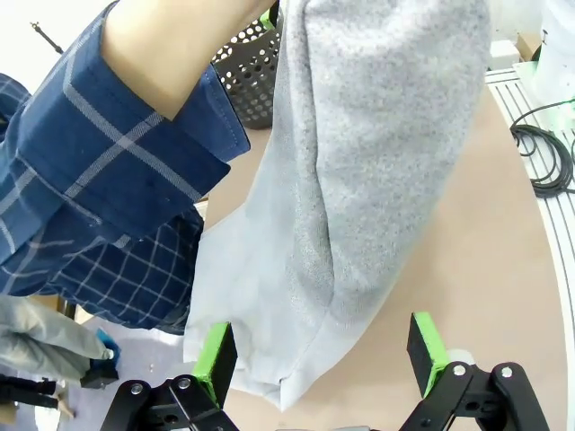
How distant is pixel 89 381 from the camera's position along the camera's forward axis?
160.9 centimetres

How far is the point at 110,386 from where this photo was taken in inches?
63.52

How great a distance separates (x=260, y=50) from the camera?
1.682 feet

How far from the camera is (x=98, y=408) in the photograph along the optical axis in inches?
61.98

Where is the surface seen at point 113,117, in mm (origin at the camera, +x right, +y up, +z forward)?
(-72, 43, 119)

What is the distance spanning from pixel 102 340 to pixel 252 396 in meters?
1.80

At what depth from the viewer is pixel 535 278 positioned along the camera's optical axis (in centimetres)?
34.0

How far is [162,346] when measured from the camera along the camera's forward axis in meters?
1.61

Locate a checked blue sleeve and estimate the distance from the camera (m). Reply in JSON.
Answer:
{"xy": [126, 153], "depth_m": 0.132}

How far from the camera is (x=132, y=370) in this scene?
5.321ft

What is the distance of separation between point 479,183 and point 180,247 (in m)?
0.55

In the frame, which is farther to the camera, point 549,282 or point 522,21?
point 522,21

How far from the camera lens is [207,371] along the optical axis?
0.333 feet

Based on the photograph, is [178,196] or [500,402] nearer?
[500,402]

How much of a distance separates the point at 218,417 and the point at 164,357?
5.773 ft

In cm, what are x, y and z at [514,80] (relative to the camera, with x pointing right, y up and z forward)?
(58.0, 35.1, 62.4)

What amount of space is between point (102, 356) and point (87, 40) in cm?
212.2

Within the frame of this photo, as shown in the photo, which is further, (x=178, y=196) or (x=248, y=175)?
(x=248, y=175)
